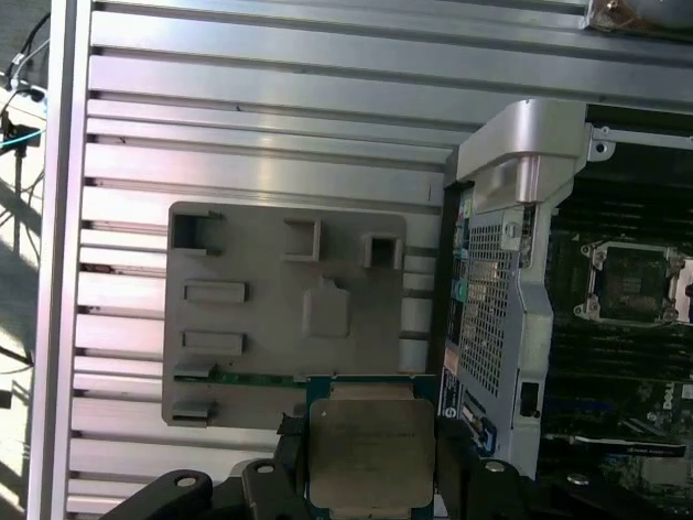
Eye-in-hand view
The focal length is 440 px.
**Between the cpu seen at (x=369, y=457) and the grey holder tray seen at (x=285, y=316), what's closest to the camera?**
When the cpu seen at (x=369, y=457) and the grey holder tray seen at (x=285, y=316) are compared by distance to the camera, the closer is the cpu.

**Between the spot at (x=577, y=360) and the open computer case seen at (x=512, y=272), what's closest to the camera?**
When the spot at (x=577, y=360) and the open computer case seen at (x=512, y=272) are compared by distance to the camera, the closer is the open computer case seen at (x=512, y=272).

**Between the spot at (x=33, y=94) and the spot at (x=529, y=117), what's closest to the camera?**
When the spot at (x=33, y=94) and the spot at (x=529, y=117) are compared by distance to the camera, the closer is the spot at (x=529, y=117).

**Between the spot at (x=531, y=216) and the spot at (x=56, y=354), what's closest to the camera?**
When the spot at (x=531, y=216) and the spot at (x=56, y=354) are compared by distance to the camera, the closer is the spot at (x=531, y=216).

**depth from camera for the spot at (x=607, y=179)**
Measured from the camera, the spot at (x=607, y=179) is 38.6 cm away.

